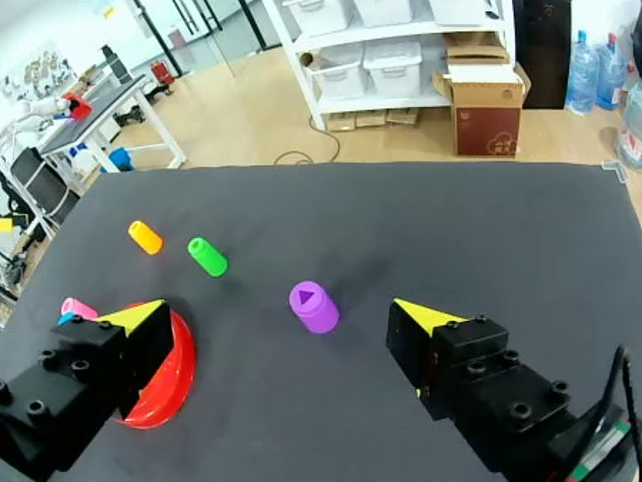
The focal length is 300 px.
Work out whether the spot at x=480, y=53 or the spot at x=233, y=10 is the more distant one.
the spot at x=233, y=10
So how far away from us is the spot at x=49, y=56 in this picture? A rough figure will do. Spell it out.
two hundred fifty centimetres
Which is the more faraway one, the spot at x=495, y=60 or the spot at x=411, y=180?
the spot at x=495, y=60
What's the depth to the spot at x=420, y=42? A rough figure will do. Spell it out.
one hundred thirty-five centimetres
Compute the depth of the spot at x=196, y=46 in camera coordinates. A rough figure will do. Spell it out.
three hundred fifty-six centimetres
how far away is the spot at x=233, y=10 from the spot at x=411, y=180
A rough figure will do. Spell it out.
four hundred twenty-nine centimetres
